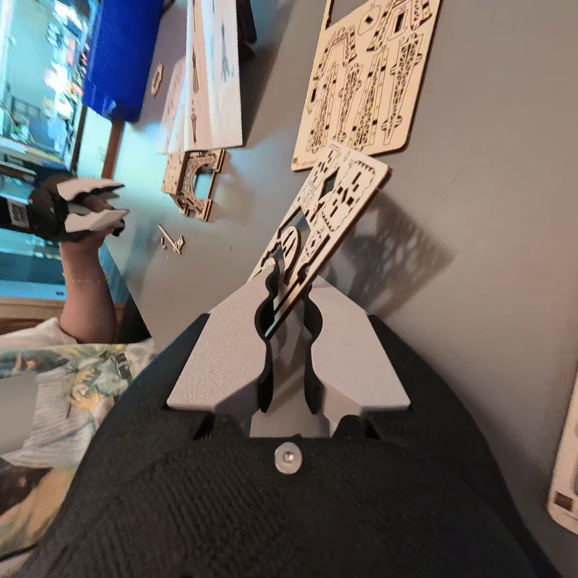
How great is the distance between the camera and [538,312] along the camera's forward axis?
9.4cm

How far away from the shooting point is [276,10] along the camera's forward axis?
241 millimetres

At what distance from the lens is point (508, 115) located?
0.107 meters

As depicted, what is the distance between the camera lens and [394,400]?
0.064 metres

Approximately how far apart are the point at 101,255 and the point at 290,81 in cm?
174.7

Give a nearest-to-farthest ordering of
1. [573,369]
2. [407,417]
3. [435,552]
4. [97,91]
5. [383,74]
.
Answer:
[435,552] < [407,417] < [573,369] < [383,74] < [97,91]

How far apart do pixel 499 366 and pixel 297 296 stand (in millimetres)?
89

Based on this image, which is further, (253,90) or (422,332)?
(253,90)

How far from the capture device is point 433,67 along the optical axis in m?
0.131

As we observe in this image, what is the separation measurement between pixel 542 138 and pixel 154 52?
814 mm

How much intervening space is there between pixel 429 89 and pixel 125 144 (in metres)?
0.829

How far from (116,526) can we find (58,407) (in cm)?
40.1

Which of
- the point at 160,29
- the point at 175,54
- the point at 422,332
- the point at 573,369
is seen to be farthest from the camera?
the point at 160,29

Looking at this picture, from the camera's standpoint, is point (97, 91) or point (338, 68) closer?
point (338, 68)

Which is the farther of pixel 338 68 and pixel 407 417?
pixel 338 68

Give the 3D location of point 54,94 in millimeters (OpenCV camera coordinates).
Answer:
(-3899, -3237, 4040)

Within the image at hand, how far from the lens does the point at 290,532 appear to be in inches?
1.59

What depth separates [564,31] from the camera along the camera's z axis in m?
0.097

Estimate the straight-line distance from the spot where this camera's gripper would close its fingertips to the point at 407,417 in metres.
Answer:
0.107

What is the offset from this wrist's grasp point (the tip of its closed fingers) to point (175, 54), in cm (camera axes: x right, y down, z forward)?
(-21.4, -42.8, 30.4)

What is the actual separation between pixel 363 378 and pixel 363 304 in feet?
0.257

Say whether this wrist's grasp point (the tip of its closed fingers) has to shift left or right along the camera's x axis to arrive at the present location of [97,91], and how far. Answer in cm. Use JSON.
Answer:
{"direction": "left", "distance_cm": 53.0}

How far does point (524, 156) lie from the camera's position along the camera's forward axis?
0.333 ft

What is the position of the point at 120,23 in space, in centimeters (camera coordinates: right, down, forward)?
(-36.8, -58.1, 53.0)

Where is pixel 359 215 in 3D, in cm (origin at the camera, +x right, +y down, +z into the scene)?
(2.6, -2.7, 9.1)

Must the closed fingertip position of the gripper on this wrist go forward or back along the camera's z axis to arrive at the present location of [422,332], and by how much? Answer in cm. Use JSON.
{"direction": "back", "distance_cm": 3.2}

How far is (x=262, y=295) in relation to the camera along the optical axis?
0.105 m
